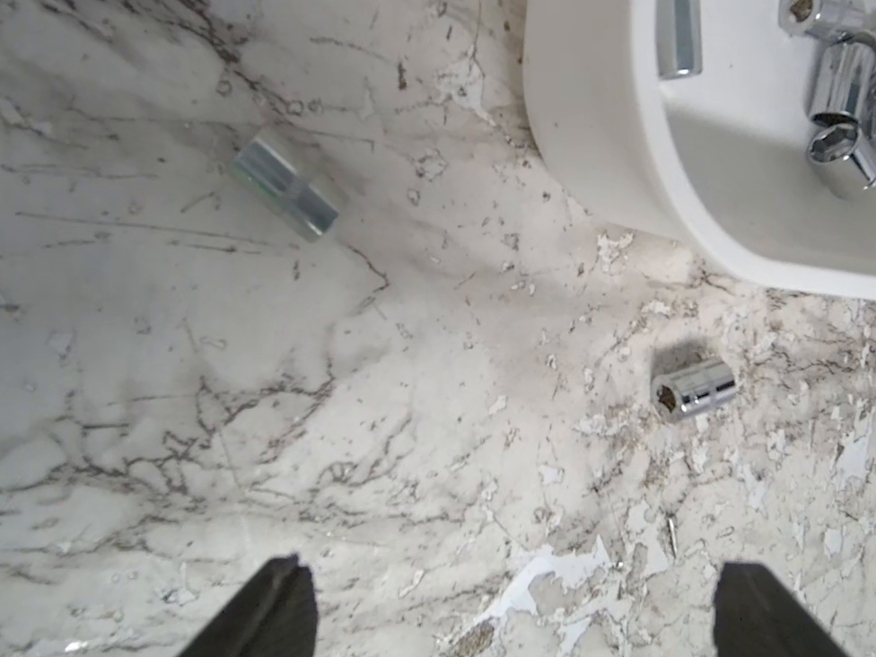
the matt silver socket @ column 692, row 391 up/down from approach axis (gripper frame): down by 4.3 centimeters
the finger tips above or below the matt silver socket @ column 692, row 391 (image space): below
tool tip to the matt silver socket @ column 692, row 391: 12.3 centimeters
